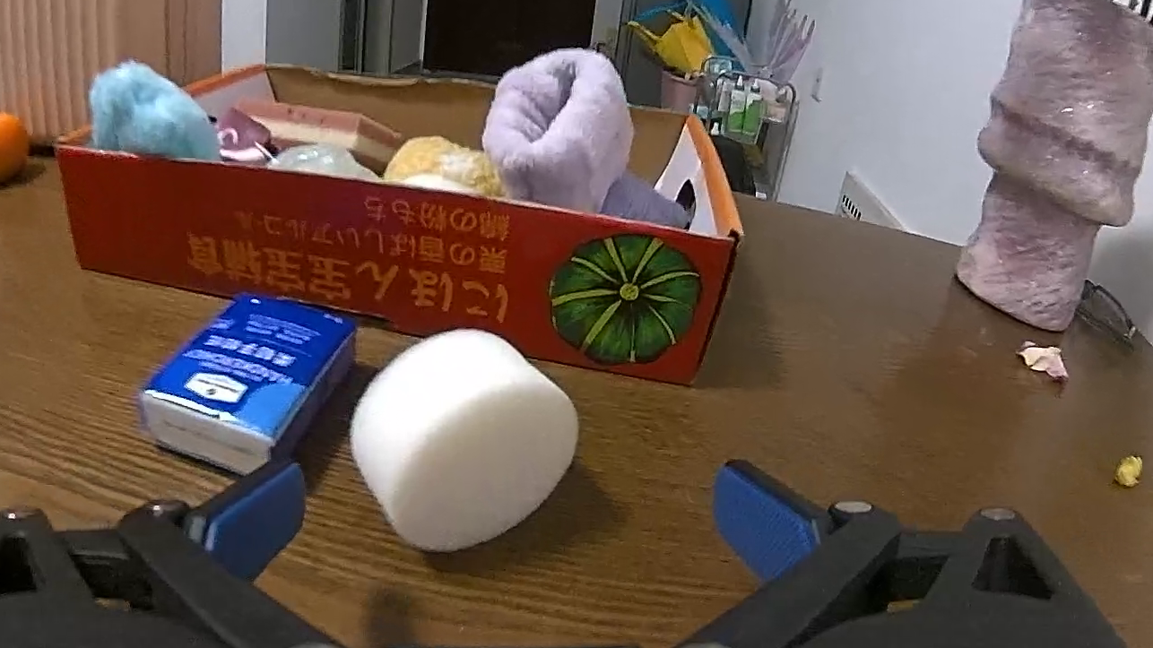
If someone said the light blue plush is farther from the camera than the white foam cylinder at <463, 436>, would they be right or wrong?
right
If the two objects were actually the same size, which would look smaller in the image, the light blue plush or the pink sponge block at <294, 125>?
the pink sponge block
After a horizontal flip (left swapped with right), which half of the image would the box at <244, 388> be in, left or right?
right
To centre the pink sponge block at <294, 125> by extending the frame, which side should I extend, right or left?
left
